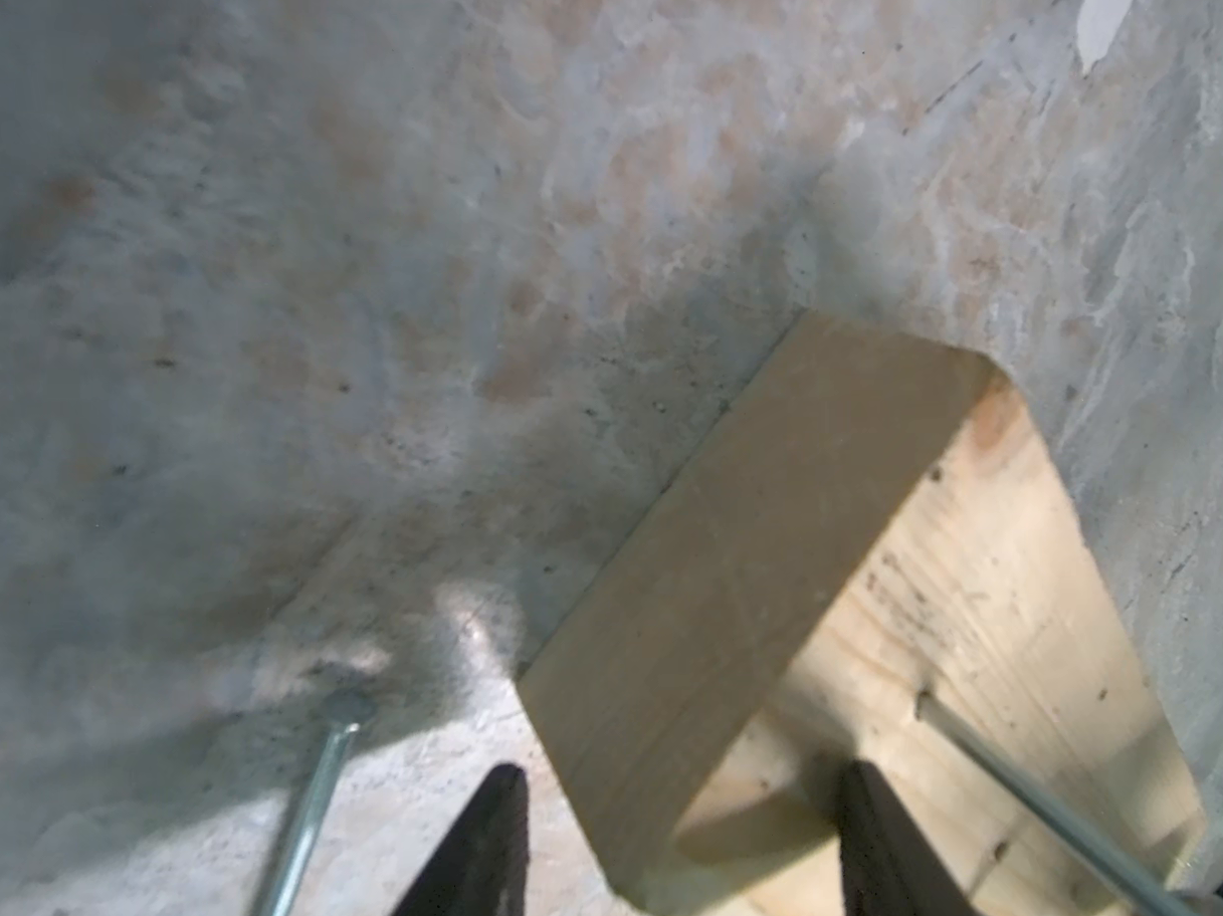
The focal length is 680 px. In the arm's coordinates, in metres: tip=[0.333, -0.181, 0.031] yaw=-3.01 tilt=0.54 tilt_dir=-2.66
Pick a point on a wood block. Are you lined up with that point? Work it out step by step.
Wood block: at (854, 561)
Going straight down, the gripper lands at: (679, 787)
Gap right in the picture ~ 0.019 m
Gap up in the picture ~ 0.033 m
Picture right, in the arm's axes = (cos(yaw), sin(yaw)) = (cos(-3.01), sin(-3.01)) = (-0.991, -0.131)
Picture up, in the arm's axes = (-sin(yaw), cos(yaw)) = (0.131, -0.991)
Move = gap right * picture right + gap up * picture up = 0.019 * (-0.991, -0.131) + 0.033 * (0.131, -0.991) = (-0.015, -0.035) m
Target = tip + move = (0.333, -0.181) + (-0.015, -0.035) = (0.318, -0.216) m
Length of the move = sqrt((-0.015)**2 + (-0.035)**2) = 0.038 m
Lined up (within 0.02 m)? 0.038 >= 0.02, so no
